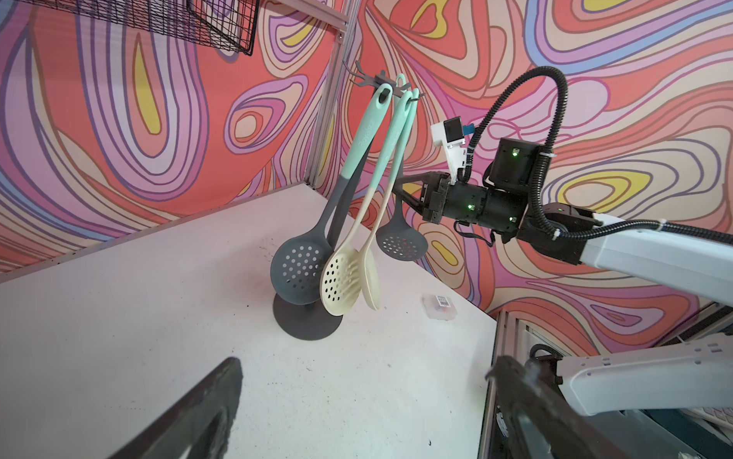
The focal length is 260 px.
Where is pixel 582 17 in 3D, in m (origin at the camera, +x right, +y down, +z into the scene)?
(0.407, -0.374, 0.481)

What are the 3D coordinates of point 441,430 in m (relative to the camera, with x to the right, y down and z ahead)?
(0.125, 0.314, 0.437)

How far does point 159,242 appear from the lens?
1.707 feet

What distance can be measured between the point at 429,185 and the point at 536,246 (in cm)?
17.5

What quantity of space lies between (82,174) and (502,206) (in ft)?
2.23

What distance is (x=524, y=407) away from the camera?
7.9cm

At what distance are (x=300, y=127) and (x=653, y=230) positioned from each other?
30.99 inches

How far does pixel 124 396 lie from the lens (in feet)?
1.09

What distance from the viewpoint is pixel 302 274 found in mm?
405

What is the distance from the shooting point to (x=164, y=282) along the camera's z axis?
0.46 metres

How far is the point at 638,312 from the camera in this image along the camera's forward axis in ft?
1.93

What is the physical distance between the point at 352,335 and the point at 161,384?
29.8cm

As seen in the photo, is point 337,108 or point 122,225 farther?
point 337,108

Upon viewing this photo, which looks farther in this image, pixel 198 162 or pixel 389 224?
pixel 198 162

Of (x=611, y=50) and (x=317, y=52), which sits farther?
(x=317, y=52)

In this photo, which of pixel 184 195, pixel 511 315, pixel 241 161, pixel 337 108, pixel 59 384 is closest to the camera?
pixel 59 384

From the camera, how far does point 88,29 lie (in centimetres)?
35.7

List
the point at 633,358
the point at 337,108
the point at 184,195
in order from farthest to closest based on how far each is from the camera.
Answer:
1. the point at 337,108
2. the point at 184,195
3. the point at 633,358

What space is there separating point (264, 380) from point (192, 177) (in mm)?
446

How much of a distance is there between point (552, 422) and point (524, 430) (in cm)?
1.8

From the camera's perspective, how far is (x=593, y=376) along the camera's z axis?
14.63 inches

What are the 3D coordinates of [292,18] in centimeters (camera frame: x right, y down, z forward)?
(-17.1, -45.5, 58.9)

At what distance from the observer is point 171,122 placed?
500mm
